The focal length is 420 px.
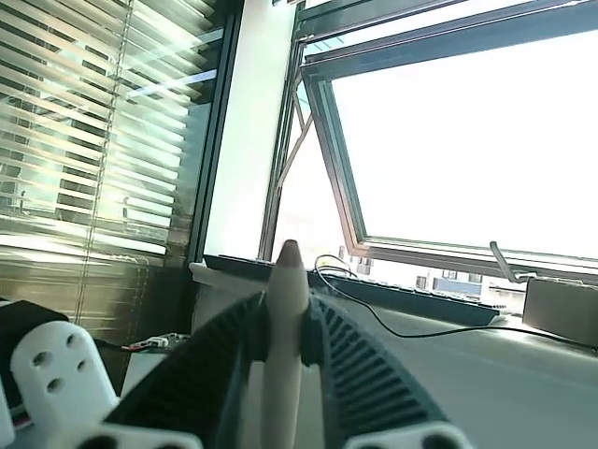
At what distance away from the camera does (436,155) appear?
0.844 metres

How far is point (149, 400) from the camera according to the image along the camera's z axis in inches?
3.26

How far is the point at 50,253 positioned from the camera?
2.067 ft

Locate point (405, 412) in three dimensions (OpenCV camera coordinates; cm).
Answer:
(1.9, 3.6, 8.2)

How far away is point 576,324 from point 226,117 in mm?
666

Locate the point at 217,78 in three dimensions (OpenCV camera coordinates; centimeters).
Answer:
(-18.3, -28.9, 83.3)

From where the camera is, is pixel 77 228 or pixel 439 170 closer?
pixel 77 228

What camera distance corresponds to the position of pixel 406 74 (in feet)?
2.691

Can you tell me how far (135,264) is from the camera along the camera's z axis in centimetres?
72.0

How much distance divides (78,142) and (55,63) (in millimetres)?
121

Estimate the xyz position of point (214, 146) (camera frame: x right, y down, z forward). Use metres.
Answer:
(-0.184, -0.151, 0.811)

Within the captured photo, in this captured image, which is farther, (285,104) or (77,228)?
(285,104)

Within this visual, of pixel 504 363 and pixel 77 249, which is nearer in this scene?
pixel 504 363

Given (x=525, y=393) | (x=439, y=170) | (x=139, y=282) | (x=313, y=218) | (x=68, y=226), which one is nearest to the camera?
(x=525, y=393)

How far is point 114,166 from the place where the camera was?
0.705m

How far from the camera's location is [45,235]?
625mm

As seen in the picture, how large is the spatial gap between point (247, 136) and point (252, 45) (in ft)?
0.608

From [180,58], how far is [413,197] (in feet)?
1.781

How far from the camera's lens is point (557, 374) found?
37.1 cm

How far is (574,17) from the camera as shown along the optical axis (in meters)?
0.621

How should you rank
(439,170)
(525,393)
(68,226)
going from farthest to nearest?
(439,170)
(68,226)
(525,393)

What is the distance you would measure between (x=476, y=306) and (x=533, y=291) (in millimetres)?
56

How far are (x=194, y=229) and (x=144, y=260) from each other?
103mm
